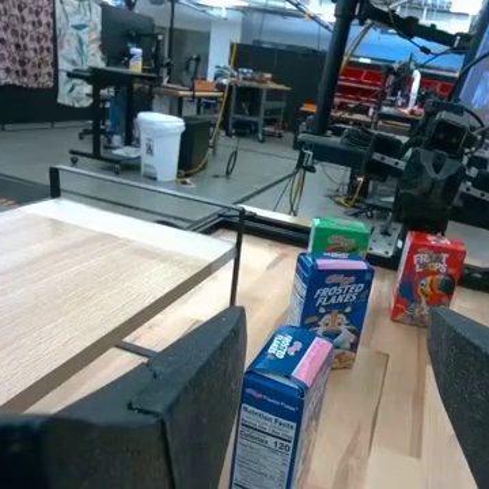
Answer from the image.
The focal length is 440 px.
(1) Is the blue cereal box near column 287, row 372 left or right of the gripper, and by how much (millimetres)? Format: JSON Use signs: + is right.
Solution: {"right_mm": -17}
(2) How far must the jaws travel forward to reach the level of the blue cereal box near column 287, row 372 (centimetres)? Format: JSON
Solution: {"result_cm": 12.6}
